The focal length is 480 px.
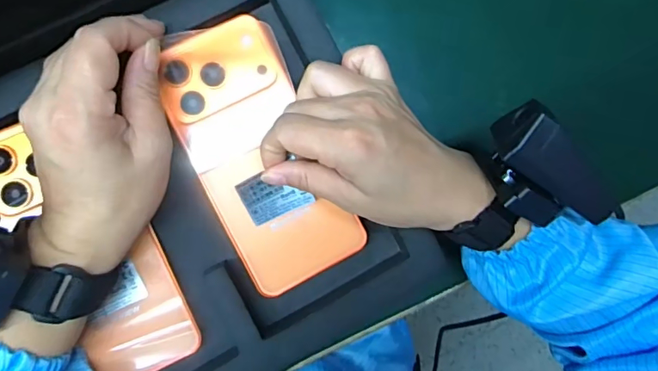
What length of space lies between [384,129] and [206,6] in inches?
5.04

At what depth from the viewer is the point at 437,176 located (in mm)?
258

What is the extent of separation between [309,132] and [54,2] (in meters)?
0.134

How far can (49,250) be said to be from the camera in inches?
9.14

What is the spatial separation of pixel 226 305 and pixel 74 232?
0.097 meters

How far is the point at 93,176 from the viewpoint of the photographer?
21.9 cm

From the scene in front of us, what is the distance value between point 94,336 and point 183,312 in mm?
51

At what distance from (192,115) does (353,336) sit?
0.180m

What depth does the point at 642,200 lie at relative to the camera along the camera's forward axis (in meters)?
1.240

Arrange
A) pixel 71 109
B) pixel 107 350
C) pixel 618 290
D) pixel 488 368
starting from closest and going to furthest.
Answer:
pixel 71 109
pixel 618 290
pixel 107 350
pixel 488 368

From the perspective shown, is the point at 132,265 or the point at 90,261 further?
the point at 132,265

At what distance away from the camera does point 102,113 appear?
0.213 meters

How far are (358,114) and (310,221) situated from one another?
0.083 m

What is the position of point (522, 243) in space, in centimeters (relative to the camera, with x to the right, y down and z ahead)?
(10.6, 3.1, 26.4)

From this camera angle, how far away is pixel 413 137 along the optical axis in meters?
0.258

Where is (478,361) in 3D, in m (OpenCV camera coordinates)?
(0.339, 0.395, 1.105)

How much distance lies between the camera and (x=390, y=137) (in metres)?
0.247

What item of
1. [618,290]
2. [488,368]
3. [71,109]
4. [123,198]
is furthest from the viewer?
[488,368]

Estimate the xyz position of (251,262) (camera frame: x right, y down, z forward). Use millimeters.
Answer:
(-47, 46, 296)

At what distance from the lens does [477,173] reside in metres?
0.267

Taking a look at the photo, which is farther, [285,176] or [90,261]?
[285,176]

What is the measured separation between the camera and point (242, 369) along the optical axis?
0.286 meters
